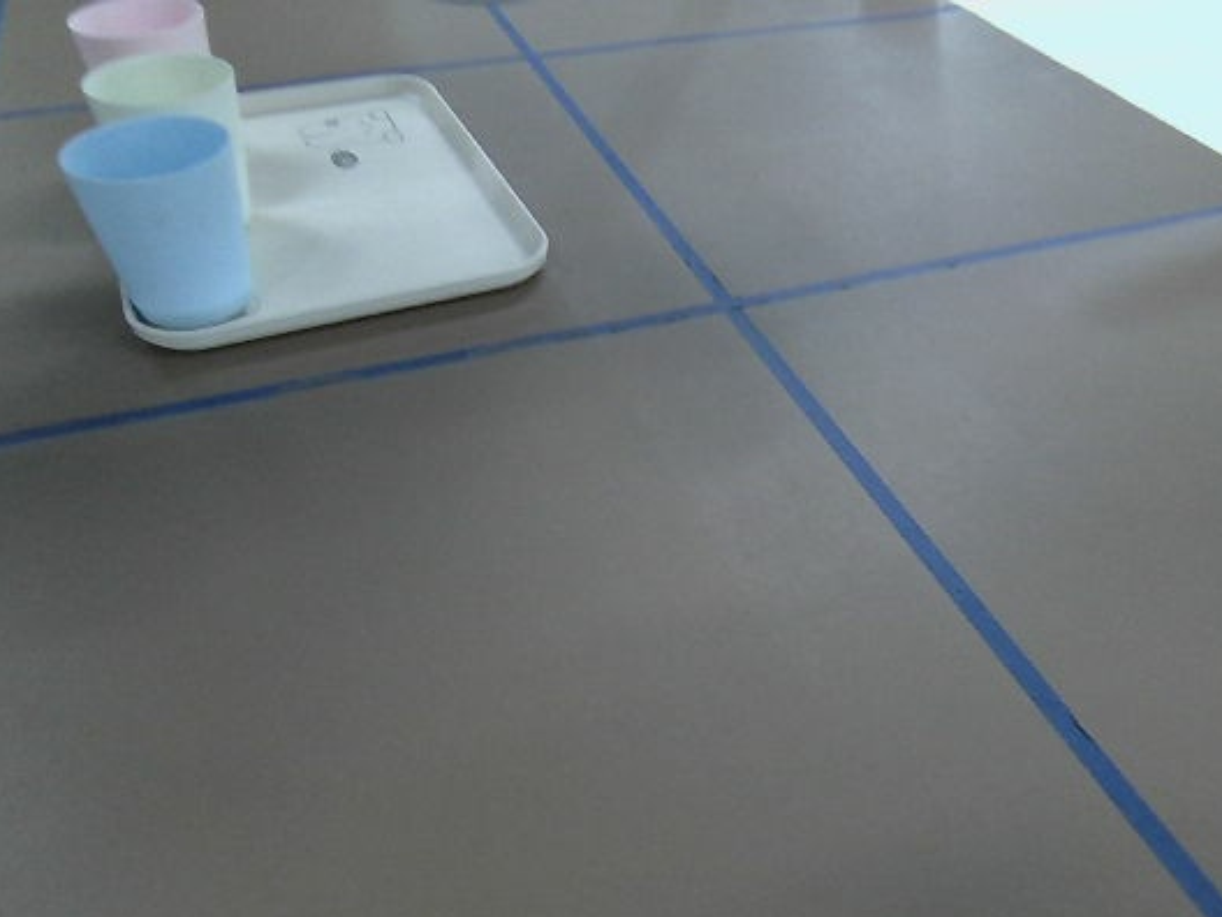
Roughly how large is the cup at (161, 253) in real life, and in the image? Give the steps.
Real span ~ 10.0 cm
Edge pixels: (139, 120), (174, 327)
Span in the image = sqrt((174 - 139)**2 + (327 - 120)**2) = 210 px
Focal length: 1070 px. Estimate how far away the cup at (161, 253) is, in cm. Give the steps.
Depth = focal length * real span / span in the image = 1070 * 10.0 / 210 = 51.0 cm
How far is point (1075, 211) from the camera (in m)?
0.67
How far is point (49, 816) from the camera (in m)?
0.34
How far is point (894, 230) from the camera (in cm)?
64.3
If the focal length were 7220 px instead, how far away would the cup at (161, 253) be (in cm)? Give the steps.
Depth = focal length * real span / span in the image = 7220 * 10.0 / 210 = 343.8 cm
